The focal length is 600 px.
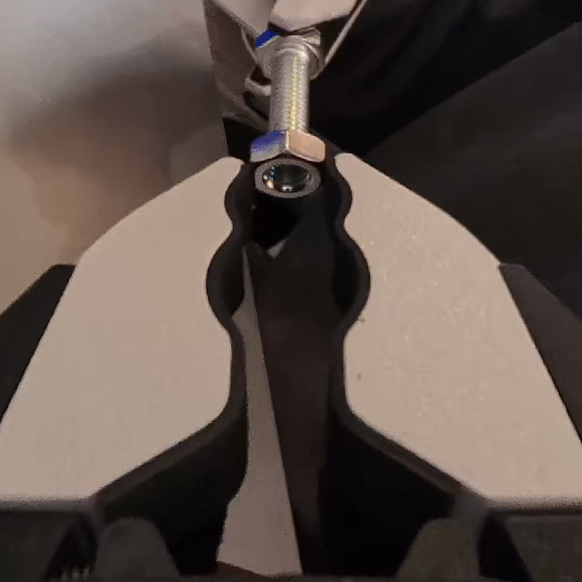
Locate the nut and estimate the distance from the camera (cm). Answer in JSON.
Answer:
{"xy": [287, 150], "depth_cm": 12.8}

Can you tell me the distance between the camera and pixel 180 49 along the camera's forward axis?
1.456 ft

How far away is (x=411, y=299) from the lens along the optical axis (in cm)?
8.8

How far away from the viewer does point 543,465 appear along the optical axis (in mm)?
69

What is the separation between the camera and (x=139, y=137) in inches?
13.66

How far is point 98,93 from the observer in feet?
1.090

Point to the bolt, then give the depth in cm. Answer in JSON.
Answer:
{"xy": [290, 82], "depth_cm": 14.0}
